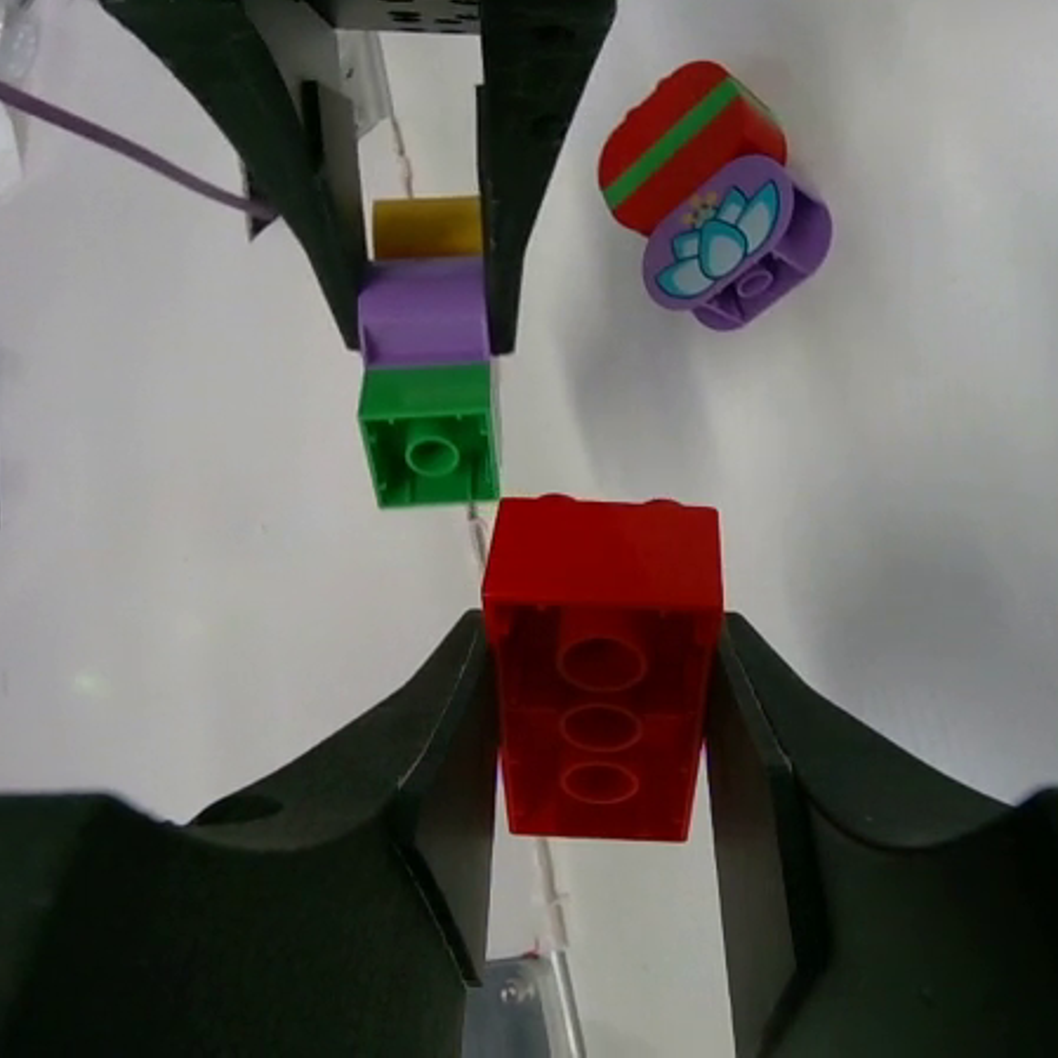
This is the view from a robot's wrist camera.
Judging by the image, how wide do you think the purple rectangular plastic brick located at <422, 309> is?
A: 52 millimeters B: 31 millimeters
B
distance camera the purple rectangular plastic brick located at <422, 309>
A: 229 millimeters B: 113 millimeters
A
